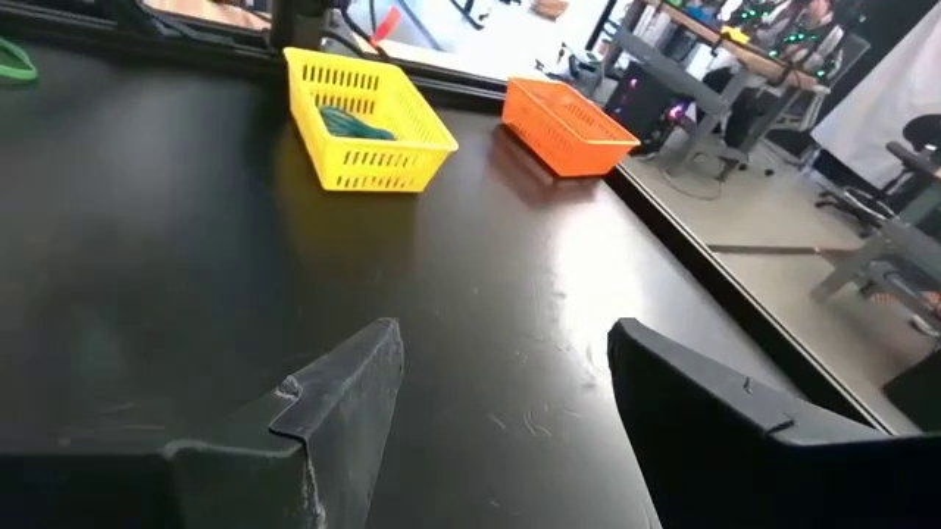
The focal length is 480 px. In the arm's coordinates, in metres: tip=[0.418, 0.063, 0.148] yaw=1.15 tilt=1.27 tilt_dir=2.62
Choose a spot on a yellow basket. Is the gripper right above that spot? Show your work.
Yellow basket: pixel (368, 87)
Where the gripper would land: below the image
Offset right in the image ≈ -0.086 m
Offset up in the image ≈ 0.420 m
Image right, in the arm's axes = (cos(yaw), sin(yaw)) = (cos(1.15), sin(1.15)) = (0.408, 0.913)
Image up, in the arm's axes = (-sin(yaw), cos(yaw)) = (-0.913, 0.408)
Move = offset right · image right + offset up · image up = -0.086 · (0.408, 0.913) + 0.420 · (-0.913, 0.408) = (-0.419, 0.093) m
Goal = tip + move = (0.418, 0.063) + (-0.419, 0.093) = (-0.001, 0.156) m
Distance to move = √((-0.419)² + 0.093²) = 0.429 m
Lined up (within 0.02 m)? 0.429 ≥ 0.02, so no
